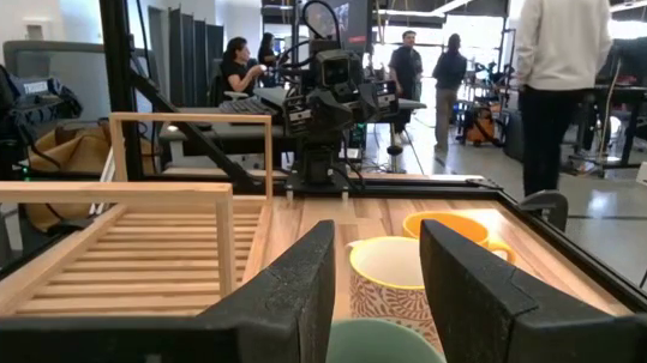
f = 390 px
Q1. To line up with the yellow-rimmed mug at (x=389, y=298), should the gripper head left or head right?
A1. right

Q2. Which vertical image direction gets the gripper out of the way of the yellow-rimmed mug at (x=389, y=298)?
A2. up

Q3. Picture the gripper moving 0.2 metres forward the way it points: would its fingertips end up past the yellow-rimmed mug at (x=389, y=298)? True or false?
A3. True

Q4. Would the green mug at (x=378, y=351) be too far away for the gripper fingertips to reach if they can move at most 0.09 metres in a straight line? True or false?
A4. True

